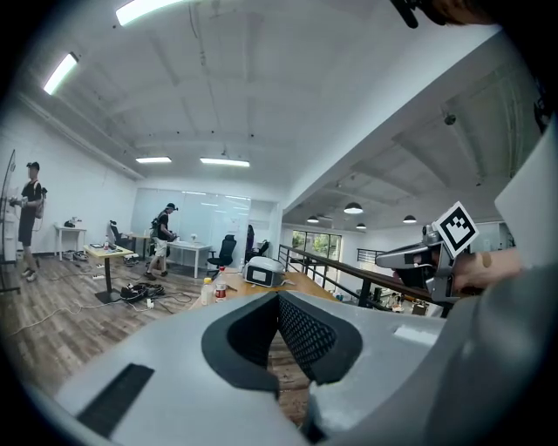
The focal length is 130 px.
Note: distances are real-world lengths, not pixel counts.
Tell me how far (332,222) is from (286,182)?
370.9 cm

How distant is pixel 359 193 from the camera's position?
5092 millimetres

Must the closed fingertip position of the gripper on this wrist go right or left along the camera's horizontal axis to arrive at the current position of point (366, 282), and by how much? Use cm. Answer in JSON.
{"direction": "right", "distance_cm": 70.6}

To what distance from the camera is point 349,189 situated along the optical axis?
16.578 ft

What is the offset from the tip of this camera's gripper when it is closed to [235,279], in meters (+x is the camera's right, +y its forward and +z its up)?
(-0.431, 1.094, -0.483)

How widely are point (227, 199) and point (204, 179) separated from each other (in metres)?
1.083

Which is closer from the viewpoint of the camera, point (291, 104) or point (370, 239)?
point (291, 104)

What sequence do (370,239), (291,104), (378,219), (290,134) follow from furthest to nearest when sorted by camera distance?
(370,239)
(378,219)
(290,134)
(291,104)

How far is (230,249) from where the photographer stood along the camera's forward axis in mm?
3473

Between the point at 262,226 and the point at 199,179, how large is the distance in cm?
333.9

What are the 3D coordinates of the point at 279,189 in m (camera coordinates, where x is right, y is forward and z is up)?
(0.013, 4.284, 1.170)

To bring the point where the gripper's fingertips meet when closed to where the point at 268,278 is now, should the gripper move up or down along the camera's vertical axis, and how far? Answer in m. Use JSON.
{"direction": "down", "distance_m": 0.417}

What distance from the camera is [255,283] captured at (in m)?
1.121

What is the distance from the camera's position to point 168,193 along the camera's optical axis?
11.969 feet

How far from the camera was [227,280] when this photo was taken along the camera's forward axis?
45.06 inches

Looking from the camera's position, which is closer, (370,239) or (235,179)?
(235,179)

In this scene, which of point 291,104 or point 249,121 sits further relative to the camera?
point 249,121

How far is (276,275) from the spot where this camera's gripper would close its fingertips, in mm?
1086

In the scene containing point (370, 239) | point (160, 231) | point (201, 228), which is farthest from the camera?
point (370, 239)

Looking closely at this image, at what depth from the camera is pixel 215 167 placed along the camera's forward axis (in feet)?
13.035

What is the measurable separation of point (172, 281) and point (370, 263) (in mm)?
8835

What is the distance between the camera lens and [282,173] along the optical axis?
4.316 metres

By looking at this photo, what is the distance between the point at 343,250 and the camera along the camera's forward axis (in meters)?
7.038

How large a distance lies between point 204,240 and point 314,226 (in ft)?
17.350

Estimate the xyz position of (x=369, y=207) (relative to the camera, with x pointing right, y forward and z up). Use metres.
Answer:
(4.845, 6.263, 0.910)

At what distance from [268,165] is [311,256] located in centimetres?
346.6

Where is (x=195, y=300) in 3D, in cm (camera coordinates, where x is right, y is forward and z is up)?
(-142.0, 185.1, -129.1)
